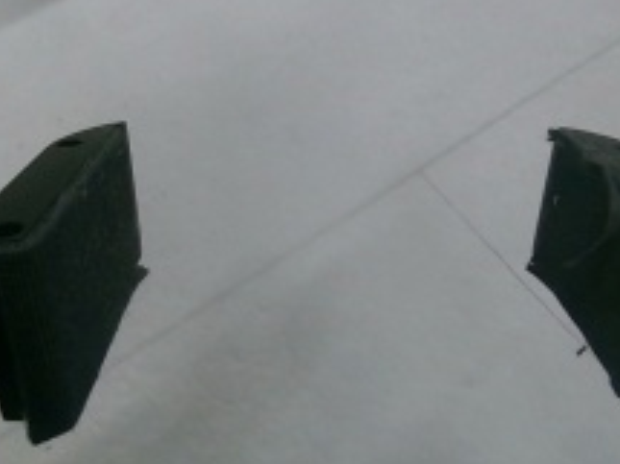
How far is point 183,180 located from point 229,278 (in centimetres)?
3.1

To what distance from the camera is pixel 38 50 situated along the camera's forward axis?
0.18 meters

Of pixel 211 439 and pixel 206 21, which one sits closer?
pixel 211 439

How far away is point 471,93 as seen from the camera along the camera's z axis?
0.576 ft

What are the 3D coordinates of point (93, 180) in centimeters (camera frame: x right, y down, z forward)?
(-3.2, -0.8, 9.2)

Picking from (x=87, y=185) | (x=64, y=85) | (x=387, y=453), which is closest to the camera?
(x=87, y=185)

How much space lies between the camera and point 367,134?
0.556ft

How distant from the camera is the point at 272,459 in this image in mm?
131

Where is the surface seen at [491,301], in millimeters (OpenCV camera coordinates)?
(42, 16, 148)

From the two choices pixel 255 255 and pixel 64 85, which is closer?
pixel 255 255

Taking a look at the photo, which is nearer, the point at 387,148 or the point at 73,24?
the point at 387,148

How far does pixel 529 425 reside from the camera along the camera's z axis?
0.14 metres

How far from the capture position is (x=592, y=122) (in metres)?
0.17

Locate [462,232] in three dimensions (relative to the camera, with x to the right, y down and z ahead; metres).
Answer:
(0.038, 0.000, 0.156)

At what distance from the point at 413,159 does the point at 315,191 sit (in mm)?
28

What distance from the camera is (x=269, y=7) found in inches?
7.49

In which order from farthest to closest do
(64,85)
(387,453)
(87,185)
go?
(64,85) → (387,453) → (87,185)

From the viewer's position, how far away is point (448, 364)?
0.14 metres

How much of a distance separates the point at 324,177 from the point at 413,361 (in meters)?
0.05

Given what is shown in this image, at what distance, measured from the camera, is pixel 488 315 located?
0.479ft

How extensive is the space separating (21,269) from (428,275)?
9.9cm

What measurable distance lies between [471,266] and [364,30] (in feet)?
0.26

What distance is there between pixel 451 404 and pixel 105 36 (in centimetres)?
14.2
